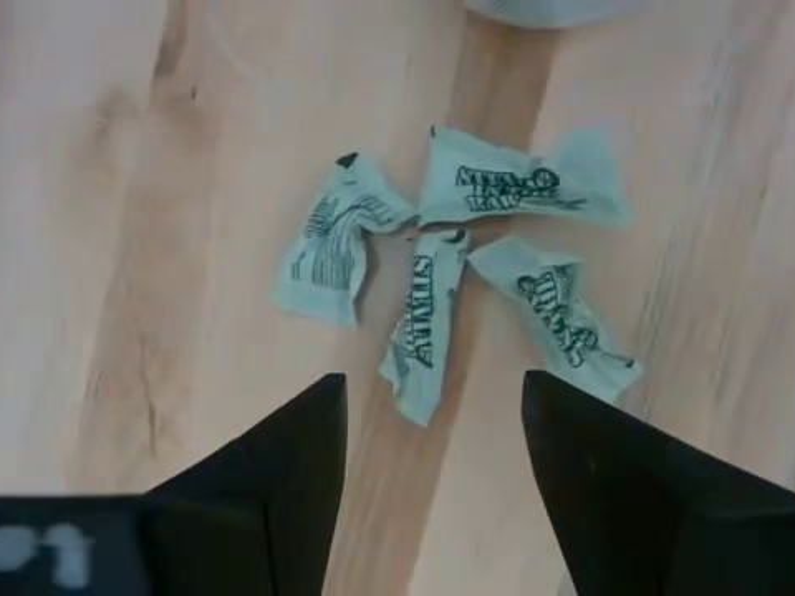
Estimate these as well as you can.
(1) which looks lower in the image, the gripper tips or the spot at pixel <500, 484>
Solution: The spot at pixel <500, 484>.
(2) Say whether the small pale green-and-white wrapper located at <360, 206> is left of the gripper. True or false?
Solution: True.
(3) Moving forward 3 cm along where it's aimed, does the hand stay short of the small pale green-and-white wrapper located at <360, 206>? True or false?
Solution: True.
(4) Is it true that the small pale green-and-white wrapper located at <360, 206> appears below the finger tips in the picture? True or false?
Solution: False.
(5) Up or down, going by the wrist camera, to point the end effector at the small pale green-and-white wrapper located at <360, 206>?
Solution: Up.
